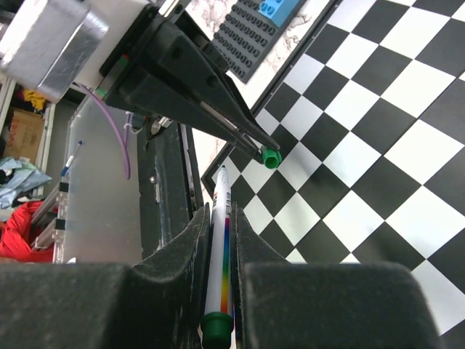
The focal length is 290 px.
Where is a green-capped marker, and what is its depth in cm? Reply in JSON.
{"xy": [272, 156], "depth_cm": 21.2}
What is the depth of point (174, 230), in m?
0.427
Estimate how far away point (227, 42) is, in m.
0.427
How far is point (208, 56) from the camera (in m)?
0.210
